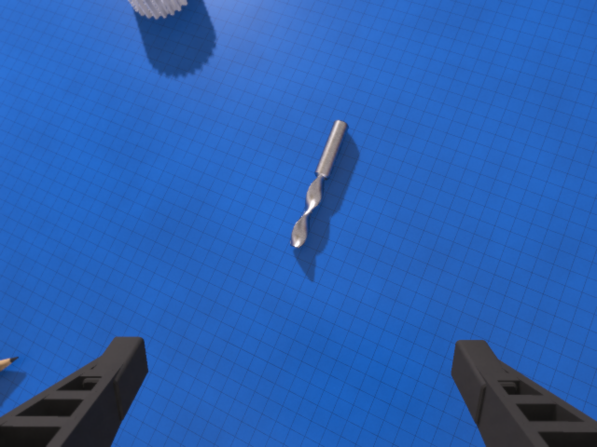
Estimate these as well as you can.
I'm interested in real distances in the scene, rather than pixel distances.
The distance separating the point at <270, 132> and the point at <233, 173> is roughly 1.4 inches.
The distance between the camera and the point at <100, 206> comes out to 10.6 inches.
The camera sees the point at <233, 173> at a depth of 10.2 inches.
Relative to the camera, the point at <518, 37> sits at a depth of 10.0 inches.
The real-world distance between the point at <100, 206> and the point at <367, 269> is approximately 6.8 inches.
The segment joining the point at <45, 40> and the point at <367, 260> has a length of 11.0 inches.
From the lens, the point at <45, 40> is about 11.9 inches away.
